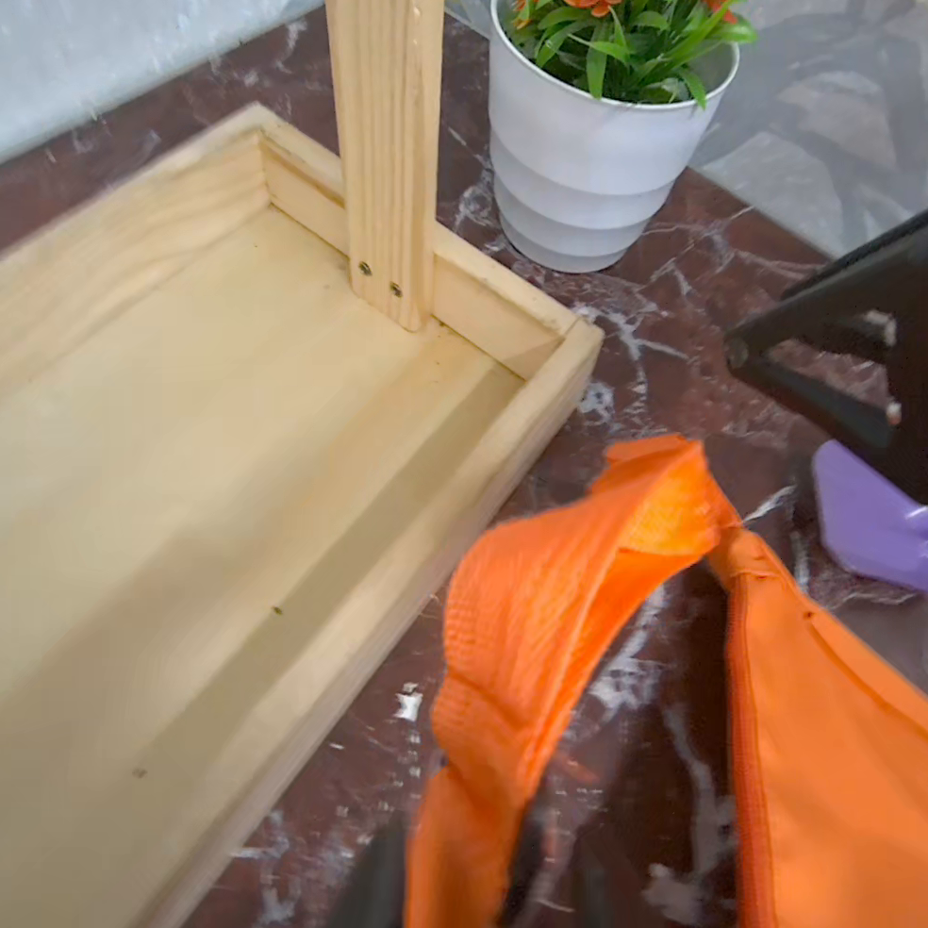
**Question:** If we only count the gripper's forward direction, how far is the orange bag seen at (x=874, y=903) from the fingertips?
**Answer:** 0.080 metres

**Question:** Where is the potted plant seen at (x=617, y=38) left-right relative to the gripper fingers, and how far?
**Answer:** right 0.056 metres

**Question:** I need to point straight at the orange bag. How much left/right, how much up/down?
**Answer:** right 0.139 metres, down 0.138 metres

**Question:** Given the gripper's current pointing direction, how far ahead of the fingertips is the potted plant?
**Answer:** 0.270 metres

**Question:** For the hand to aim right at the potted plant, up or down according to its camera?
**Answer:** up

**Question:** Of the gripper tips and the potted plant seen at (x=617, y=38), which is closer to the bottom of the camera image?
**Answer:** the gripper tips

